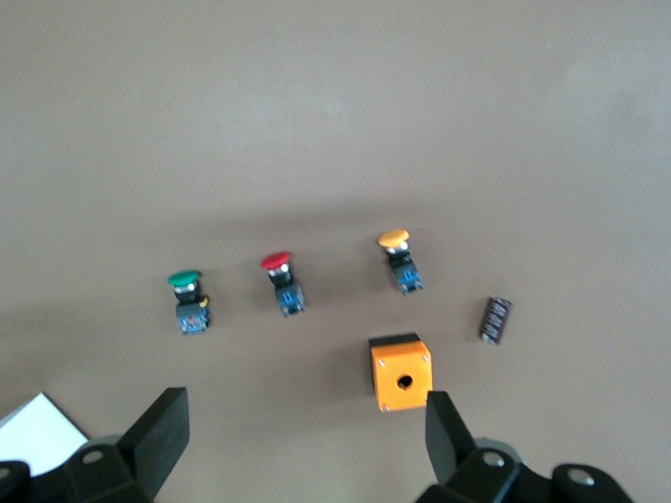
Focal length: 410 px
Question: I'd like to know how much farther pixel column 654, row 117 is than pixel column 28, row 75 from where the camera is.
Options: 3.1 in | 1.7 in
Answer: 3.1 in

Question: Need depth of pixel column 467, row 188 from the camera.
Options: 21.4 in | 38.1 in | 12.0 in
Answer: 21.4 in

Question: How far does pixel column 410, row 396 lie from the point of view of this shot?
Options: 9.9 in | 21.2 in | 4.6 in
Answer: 21.2 in

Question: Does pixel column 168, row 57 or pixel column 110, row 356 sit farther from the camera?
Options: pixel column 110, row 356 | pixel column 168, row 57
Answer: pixel column 110, row 356

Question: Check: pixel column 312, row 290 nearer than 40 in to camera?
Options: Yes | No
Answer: Yes

